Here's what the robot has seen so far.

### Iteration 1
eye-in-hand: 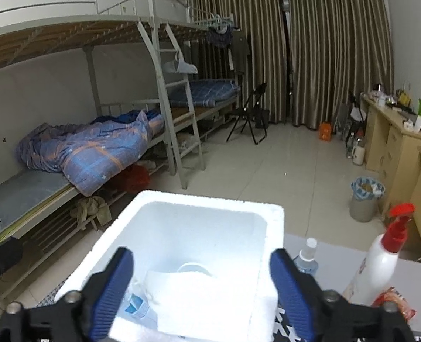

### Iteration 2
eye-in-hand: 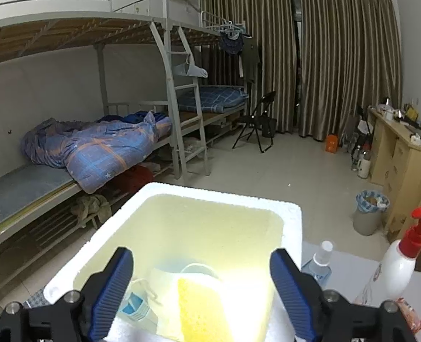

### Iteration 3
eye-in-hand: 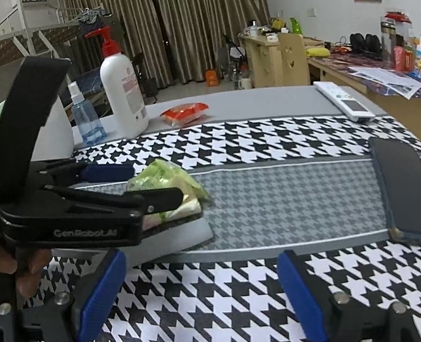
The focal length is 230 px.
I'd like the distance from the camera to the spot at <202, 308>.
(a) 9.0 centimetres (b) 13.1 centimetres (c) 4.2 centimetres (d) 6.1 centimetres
(b) 13.1 centimetres

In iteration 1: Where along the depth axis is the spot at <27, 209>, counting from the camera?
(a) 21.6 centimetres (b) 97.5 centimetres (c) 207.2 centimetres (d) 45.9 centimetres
(b) 97.5 centimetres

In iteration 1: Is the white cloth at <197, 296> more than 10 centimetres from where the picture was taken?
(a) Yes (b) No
(a) Yes

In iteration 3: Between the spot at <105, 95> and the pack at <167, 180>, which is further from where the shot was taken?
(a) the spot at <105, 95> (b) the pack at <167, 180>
(a) the spot at <105, 95>

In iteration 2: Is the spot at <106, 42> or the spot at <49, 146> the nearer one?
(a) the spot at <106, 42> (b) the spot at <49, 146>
(b) the spot at <49, 146>

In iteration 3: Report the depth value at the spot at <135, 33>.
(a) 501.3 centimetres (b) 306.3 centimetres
(b) 306.3 centimetres

